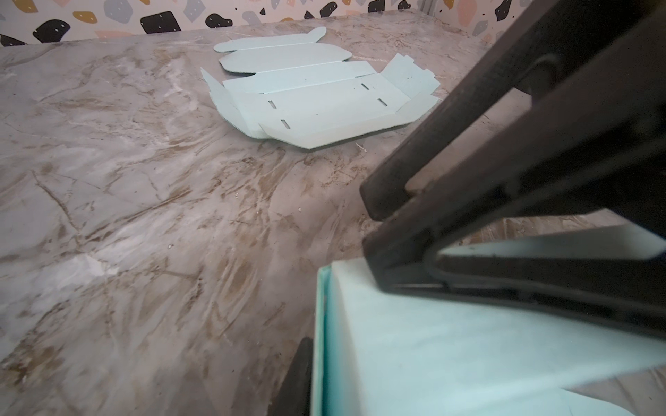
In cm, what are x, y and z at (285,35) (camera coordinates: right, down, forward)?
(-8.1, -32.4, 44.3)

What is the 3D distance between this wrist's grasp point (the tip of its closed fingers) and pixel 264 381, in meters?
0.067

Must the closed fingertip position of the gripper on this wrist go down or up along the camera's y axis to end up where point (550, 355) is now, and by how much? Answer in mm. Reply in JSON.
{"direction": "up", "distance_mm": 20}

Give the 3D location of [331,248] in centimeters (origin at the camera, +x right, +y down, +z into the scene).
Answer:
(0.2, 2.3, 18.9)

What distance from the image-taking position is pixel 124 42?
367 millimetres

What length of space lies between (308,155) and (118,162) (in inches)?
7.12

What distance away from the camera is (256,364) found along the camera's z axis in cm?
14.0

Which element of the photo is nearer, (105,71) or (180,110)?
(180,110)

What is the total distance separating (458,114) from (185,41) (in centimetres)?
49.1

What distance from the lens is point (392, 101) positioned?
331 millimetres

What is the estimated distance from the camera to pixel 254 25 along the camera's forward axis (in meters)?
0.460

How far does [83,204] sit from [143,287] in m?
0.099

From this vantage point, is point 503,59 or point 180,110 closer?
point 503,59

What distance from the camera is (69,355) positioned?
0.135 metres

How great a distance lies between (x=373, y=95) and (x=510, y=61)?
11.95 inches

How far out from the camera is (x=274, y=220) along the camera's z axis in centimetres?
20.0

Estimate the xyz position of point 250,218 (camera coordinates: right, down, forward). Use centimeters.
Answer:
(-6.6, 0.0, 19.9)

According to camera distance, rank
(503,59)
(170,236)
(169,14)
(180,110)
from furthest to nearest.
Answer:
(169,14) > (180,110) > (170,236) > (503,59)

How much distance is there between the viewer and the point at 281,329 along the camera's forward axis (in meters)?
0.152

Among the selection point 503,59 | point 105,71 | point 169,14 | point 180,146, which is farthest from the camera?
point 169,14

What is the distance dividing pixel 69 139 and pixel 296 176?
0.755ft

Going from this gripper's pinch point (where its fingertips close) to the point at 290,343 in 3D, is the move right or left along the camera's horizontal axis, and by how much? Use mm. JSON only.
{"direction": "left", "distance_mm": 23}

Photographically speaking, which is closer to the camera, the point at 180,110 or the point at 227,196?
the point at 227,196

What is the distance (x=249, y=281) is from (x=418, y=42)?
1.820 feet

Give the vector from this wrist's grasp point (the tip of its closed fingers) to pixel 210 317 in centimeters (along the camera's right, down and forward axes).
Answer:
(-7.6, 0.9, 5.8)

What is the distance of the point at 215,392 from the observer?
0.430 feet

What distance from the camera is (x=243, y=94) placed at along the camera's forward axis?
299 mm
